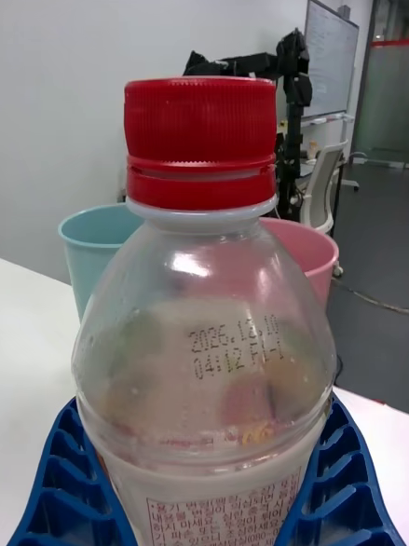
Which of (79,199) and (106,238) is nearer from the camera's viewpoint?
(106,238)

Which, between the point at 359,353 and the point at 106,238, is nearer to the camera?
the point at 106,238

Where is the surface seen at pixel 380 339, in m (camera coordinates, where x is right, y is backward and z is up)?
(0.931, -1.937, -0.352)

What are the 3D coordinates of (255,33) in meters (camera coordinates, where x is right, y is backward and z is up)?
(0.393, -2.753, 1.842)

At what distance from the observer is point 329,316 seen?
213.9 cm

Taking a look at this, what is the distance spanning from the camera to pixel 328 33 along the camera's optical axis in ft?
10.644

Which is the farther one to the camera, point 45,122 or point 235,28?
point 235,28

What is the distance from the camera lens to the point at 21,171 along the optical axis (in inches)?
59.03

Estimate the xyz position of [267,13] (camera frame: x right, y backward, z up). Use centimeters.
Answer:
(50.3, -284.6, 206.4)

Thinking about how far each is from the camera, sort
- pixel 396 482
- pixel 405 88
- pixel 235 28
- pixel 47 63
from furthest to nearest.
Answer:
pixel 405 88 > pixel 235 28 > pixel 47 63 > pixel 396 482

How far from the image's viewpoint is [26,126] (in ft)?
4.802

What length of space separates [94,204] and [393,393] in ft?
5.450

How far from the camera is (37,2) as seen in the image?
54.34 inches

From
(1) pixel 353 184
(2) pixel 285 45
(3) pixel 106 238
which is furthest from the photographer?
(1) pixel 353 184

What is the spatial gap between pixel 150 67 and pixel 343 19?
8.626 feet

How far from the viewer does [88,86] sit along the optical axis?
166.2cm

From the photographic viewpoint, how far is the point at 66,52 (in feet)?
5.009

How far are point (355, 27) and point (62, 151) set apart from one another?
379.1cm

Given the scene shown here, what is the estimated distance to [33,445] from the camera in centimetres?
42.0

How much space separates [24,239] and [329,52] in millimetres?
3294

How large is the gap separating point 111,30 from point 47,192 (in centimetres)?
83.1

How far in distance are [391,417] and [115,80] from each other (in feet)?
6.120

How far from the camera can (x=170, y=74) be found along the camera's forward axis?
6.874 feet
